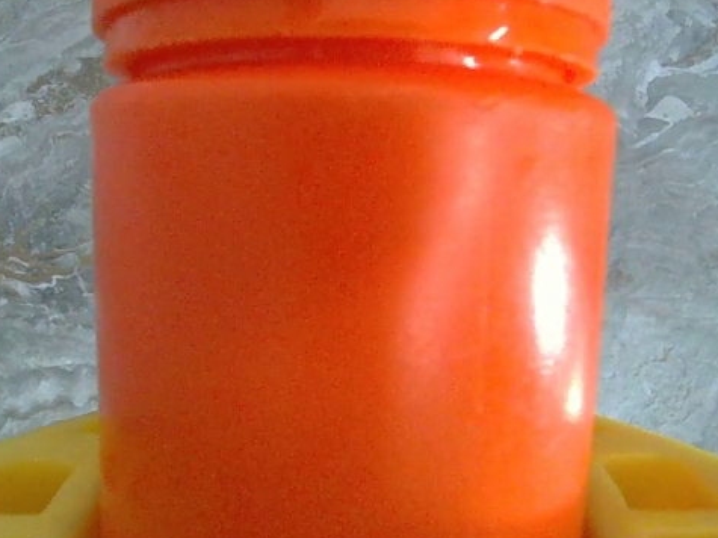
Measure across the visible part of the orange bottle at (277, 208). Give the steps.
Actual size ≈ 5.1 cm
Opposite edges: (94, 208), (608, 208)
Size in pixels = 608 - 94 = 514 px
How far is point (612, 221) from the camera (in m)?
0.35
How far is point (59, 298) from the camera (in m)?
0.28
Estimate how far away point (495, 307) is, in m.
0.05
